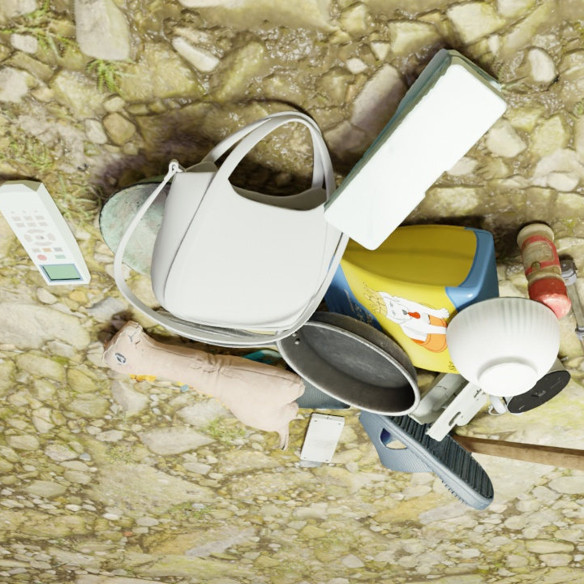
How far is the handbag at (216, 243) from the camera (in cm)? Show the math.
Opposite edges: (263, 117), (263, 346)
Actual span across the view: about 22.0 cm
Apparent span = 346 - 117 = 229 px
Focal length: about 740 px
Depth = focal length * actual span / apparent span = 740 * 22.0 / 229 = 71.1 cm
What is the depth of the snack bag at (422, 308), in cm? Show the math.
Opposite edges: (324, 297), (498, 297)
Actual span across the view: about 19.7 cm
Apparent span = 498 - 324 = 174 px
Depth = focal length * actual span / apparent span = 740 * 19.7 / 174 = 83.8 cm
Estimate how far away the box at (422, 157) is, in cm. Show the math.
Opposite edges: (480, 69), (351, 239)
Actual span across the view: about 19.8 cm
Apparent span = sqrt((480 - 351)^2 + (239 - 69)^2) = 213 px
Depth = focal length * actual span / apparent span = 740 * 19.8 / 213 = 68.8 cm
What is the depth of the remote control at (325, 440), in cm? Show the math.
Opposite edges: (329, 414), (315, 461)
Actual span across the view: about 7.7 cm
Apparent span = sqrt((329 - 315)^2 + (461 - 414)^2) = 49 px
Depth = focal length * actual span / apparent span = 740 * 7.7 / 49 = 116.3 cm
